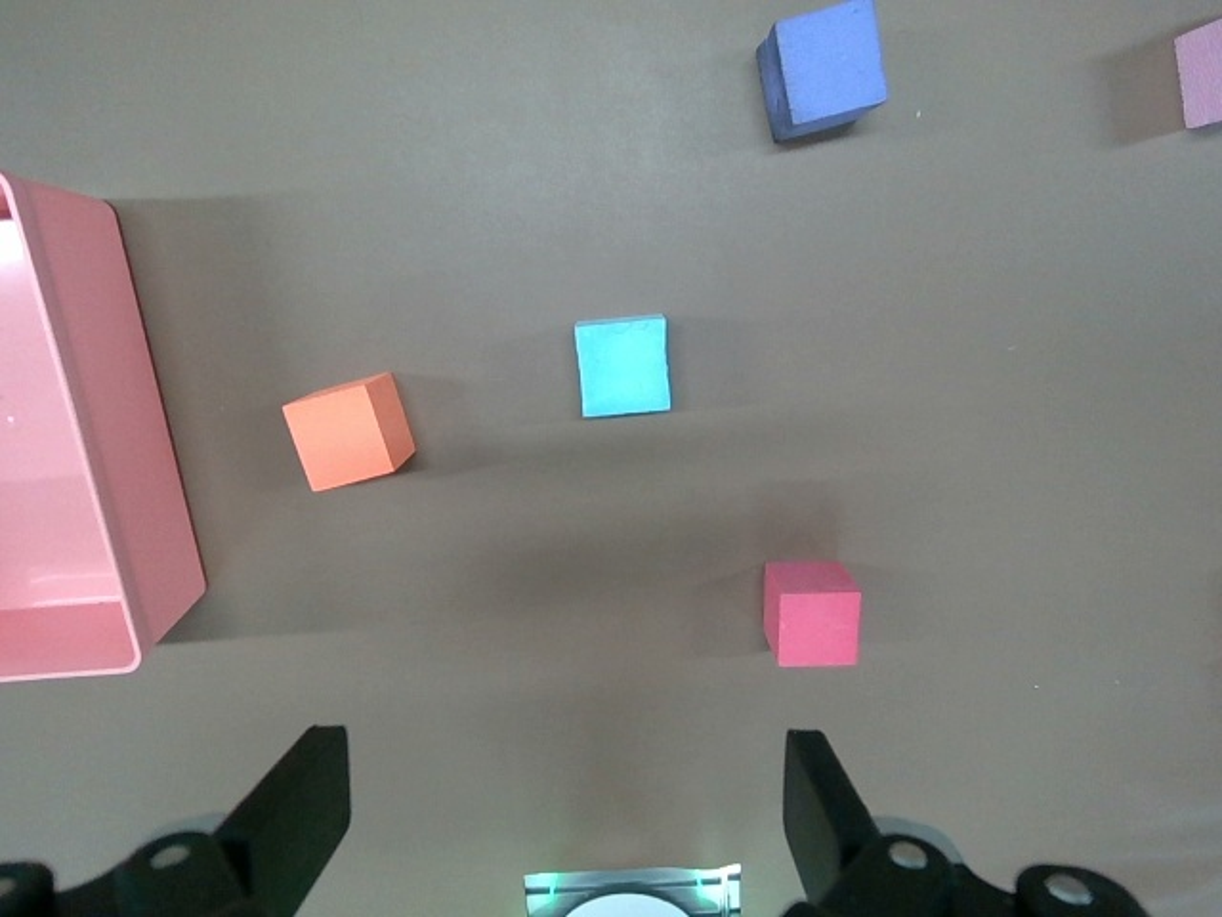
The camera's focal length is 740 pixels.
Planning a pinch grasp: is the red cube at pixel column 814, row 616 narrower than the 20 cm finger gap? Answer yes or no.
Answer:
Yes
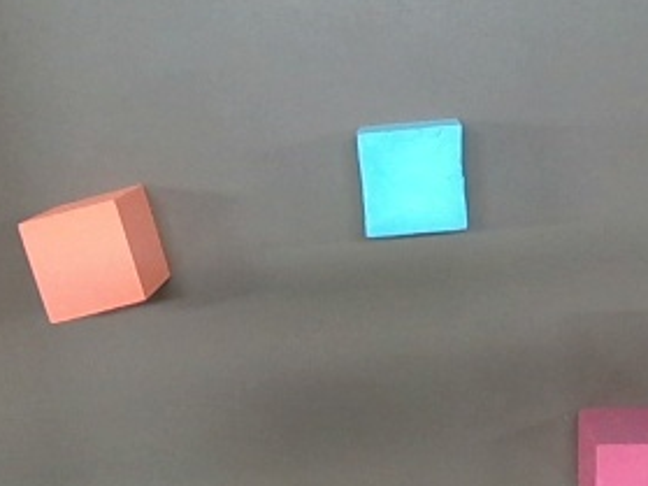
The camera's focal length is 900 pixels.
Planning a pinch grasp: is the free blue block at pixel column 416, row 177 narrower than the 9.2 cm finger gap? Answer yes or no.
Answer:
Yes
